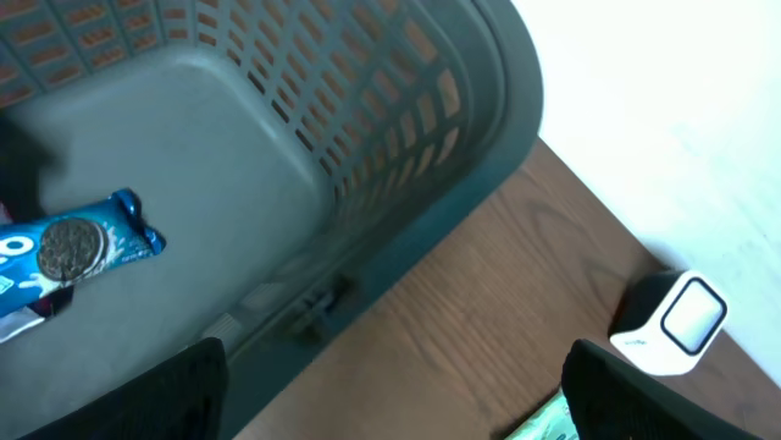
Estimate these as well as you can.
### If the camera image were accidentally flipped horizontally twice, which side of the gripper would the blue Oreo pack seen at (64, 248) be on, left or right?
left

### If I draw an arrow from the gripper to the blue Oreo pack seen at (64, 248), does it point right or left?
left

